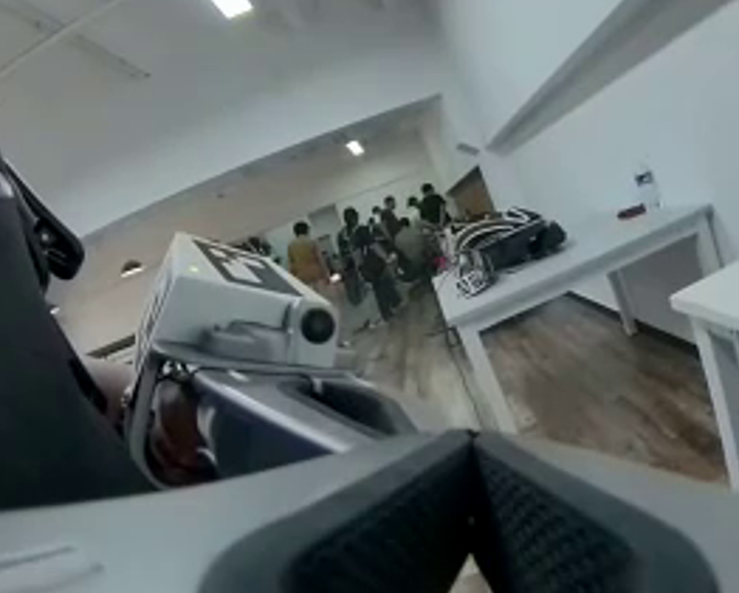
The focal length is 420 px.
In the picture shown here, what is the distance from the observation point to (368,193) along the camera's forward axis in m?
4.65

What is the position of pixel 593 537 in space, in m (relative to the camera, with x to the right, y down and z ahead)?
(0.036, 0.044, 0.064)

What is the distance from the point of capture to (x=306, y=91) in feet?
11.90

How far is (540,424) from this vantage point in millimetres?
1778

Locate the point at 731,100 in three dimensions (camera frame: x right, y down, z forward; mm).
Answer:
(980, -522, 808)

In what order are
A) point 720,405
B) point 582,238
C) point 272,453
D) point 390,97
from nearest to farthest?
point 272,453 → point 720,405 → point 582,238 → point 390,97

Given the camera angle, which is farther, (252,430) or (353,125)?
(353,125)

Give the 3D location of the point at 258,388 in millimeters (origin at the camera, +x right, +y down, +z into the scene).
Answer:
(-42, 34, 163)

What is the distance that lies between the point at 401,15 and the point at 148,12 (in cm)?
217.8

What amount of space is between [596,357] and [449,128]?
2.55 m

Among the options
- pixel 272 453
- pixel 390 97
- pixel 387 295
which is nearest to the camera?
pixel 272 453

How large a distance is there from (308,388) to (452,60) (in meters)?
3.81

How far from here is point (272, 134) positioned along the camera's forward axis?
12.236 ft

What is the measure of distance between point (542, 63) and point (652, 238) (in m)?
1.01

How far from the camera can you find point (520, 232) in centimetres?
149.2

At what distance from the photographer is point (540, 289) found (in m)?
1.21

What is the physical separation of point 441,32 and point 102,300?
4968 millimetres

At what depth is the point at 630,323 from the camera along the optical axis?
2.05 metres

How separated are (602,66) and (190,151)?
3.63m

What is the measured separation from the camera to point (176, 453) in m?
0.19

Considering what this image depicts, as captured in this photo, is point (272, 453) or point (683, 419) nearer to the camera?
point (272, 453)

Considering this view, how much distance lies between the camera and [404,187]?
181.69 inches

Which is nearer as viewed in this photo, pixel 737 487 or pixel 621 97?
pixel 737 487
